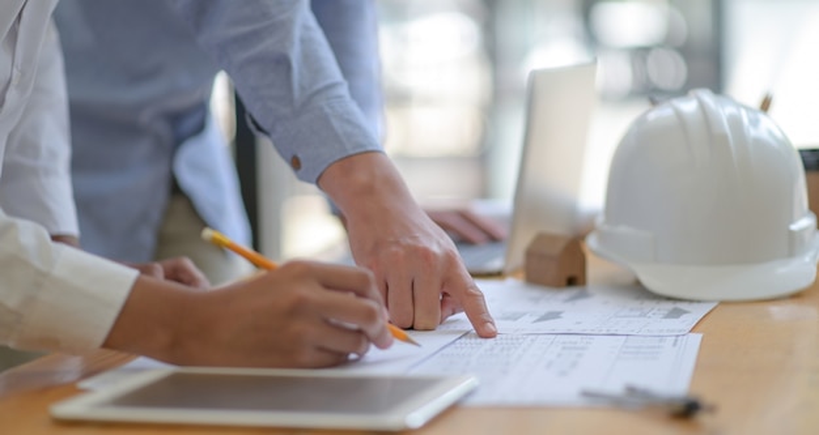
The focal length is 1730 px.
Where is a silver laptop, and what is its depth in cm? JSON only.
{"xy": [544, 166], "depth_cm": 156.4}
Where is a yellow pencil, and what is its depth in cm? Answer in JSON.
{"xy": [272, 265], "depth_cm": 124.5}
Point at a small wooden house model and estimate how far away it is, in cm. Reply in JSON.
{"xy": [555, 261], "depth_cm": 146.2}
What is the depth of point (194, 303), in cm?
111.4
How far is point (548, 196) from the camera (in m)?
1.587
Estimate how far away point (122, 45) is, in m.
1.757
